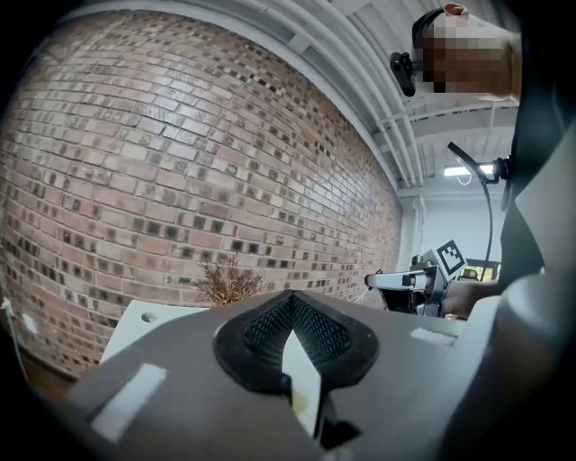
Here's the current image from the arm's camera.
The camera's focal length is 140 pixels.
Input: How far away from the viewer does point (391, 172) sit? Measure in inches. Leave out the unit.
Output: 77.6
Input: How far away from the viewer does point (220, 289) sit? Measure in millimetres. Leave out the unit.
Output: 325
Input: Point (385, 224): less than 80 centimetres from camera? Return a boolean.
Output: False
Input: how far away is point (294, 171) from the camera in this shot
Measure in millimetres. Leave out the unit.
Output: 714
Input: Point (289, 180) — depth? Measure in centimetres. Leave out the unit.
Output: 69.7
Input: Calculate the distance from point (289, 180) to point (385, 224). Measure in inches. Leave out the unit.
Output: 69.6
